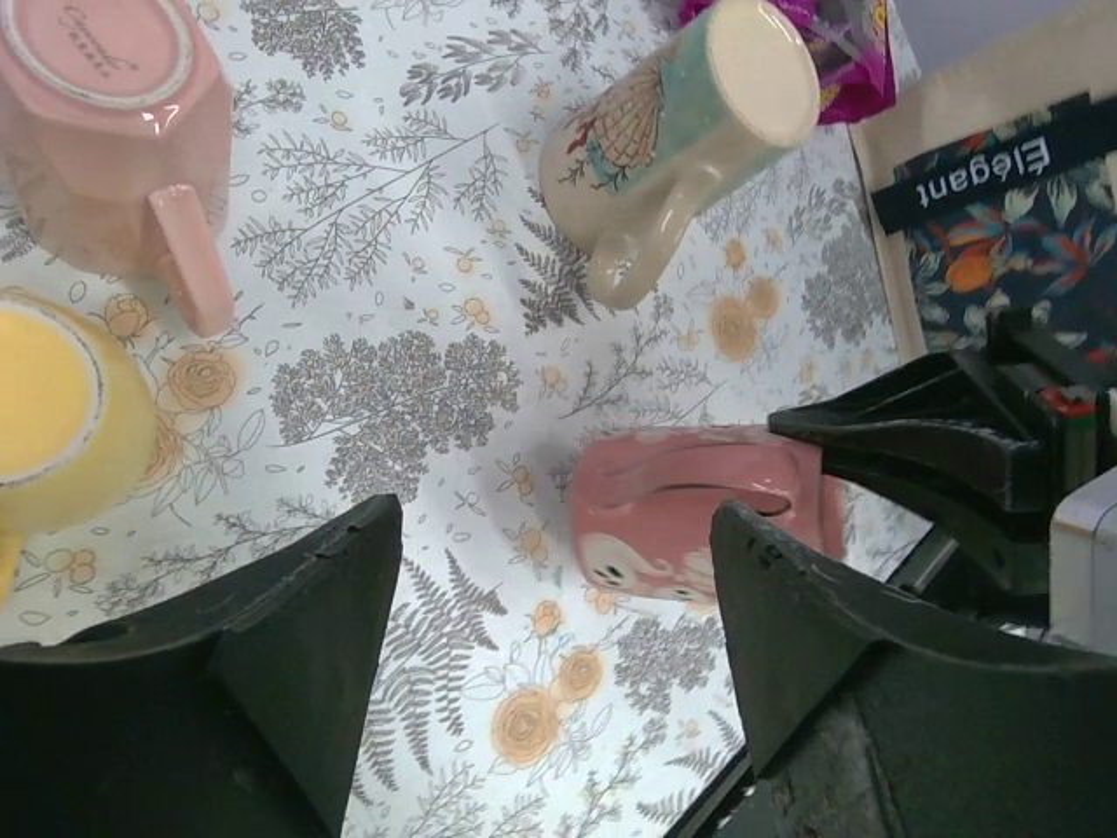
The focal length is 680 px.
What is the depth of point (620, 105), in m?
0.34
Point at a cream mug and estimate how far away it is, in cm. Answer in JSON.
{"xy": [79, 409], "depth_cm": 19.5}
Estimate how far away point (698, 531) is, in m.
0.29
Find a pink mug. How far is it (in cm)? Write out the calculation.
Position in the image: (650, 487)
Edge pixels: (573, 517), (842, 511)
Apparent span = √((842 − 573)² + (517 − 511)²) = 269 px
True span ≈ 11.7 cm
Depth = focal length × true span ÷ apparent span = 680 × 11.7 ÷ 269 = 29.6 cm
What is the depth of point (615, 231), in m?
0.38
